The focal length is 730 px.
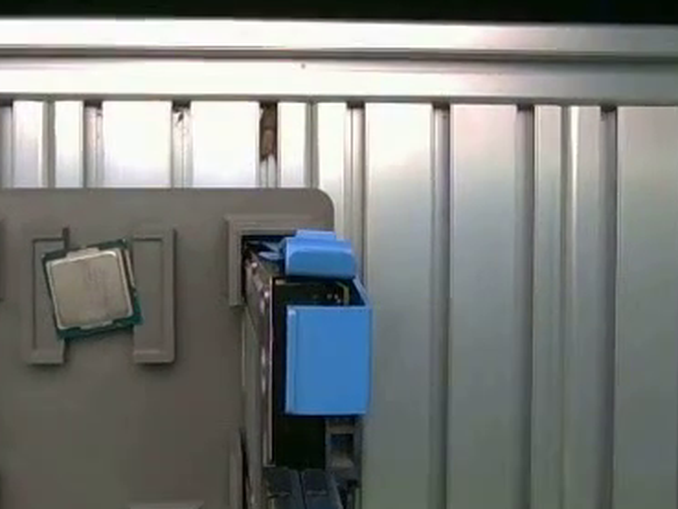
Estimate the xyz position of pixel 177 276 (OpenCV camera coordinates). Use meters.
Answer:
(-0.072, 0.010, 0.317)

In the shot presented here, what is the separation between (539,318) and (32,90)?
256mm

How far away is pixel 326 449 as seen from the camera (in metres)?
0.181

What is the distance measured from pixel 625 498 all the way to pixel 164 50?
302 mm

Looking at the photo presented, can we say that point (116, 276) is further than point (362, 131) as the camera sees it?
No

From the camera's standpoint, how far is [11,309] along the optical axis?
308 millimetres

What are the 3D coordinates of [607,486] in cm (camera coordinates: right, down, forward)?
(12.6, 11.0, 36.4)

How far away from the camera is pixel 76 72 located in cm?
31.5

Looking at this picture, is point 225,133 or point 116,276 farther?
point 225,133

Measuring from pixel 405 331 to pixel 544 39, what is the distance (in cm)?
15.0

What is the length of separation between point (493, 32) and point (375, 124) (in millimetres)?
69

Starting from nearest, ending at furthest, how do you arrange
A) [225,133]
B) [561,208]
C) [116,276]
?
[116,276] < [225,133] < [561,208]

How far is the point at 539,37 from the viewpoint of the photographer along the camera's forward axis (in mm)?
342

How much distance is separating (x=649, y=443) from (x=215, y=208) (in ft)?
0.766

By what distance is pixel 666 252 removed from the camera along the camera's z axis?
360 millimetres

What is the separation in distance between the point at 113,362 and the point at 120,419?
2.6cm

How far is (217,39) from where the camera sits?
322 mm

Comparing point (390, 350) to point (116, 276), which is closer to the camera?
point (116, 276)

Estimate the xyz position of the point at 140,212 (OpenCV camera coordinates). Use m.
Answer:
(-0.088, -0.019, 0.313)

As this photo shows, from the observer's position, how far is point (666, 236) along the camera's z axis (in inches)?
14.16

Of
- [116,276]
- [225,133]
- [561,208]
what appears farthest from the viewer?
[561,208]

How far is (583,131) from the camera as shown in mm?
350

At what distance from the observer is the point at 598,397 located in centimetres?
35.9
